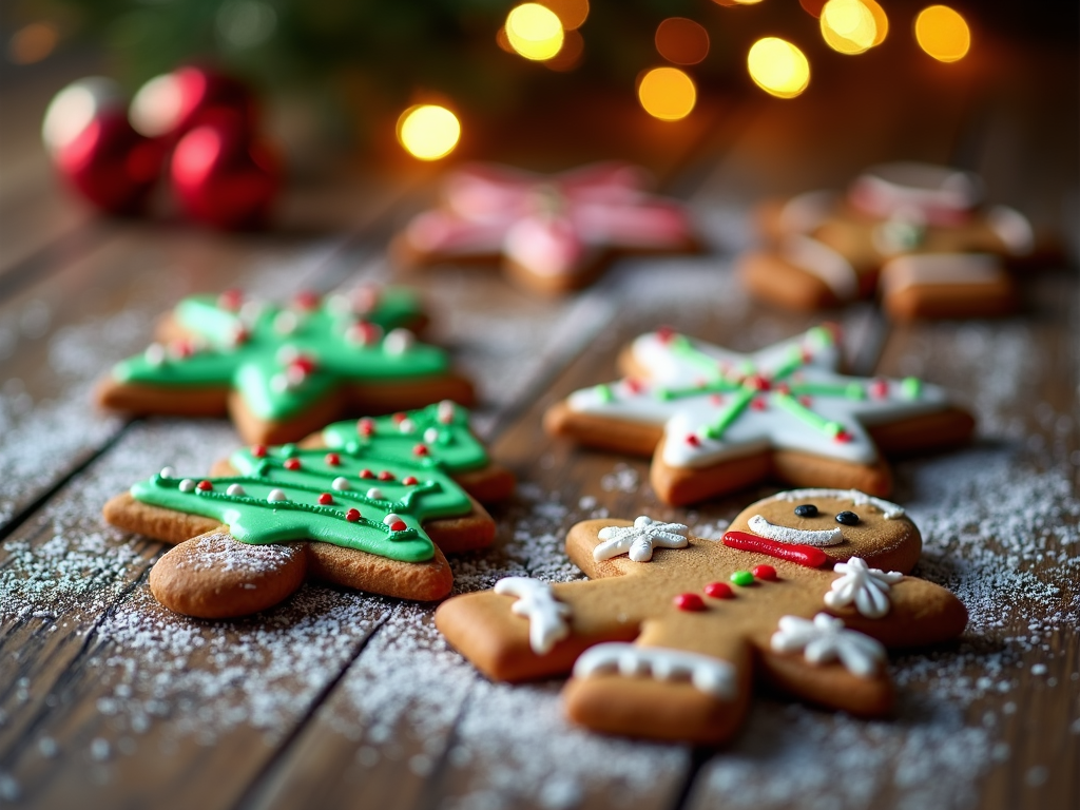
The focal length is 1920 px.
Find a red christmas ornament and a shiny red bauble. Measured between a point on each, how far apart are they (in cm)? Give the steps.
Red christmas ornament: pixel (100, 147), depth: about 52.2 cm
Shiny red bauble: pixel (224, 173), depth: about 51.6 cm
Offset across the image: about 3.5 cm
Depth offset = 52.2 - 51.6 = 0.6 cm
Total distance = sqrt(offset across the image^2 + depth offset^2) = sqrt(3.5^2 + 0.6^2) = 3.6 cm
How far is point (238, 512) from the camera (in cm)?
36.0
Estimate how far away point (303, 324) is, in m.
0.438
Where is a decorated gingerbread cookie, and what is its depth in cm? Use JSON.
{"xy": [716, 615], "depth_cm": 33.3}
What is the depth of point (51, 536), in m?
0.374
